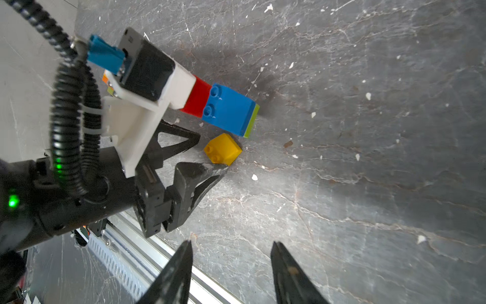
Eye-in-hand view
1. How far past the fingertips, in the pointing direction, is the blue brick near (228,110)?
Approx. 3.6 inches.
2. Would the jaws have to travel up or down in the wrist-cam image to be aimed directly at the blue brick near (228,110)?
Up.
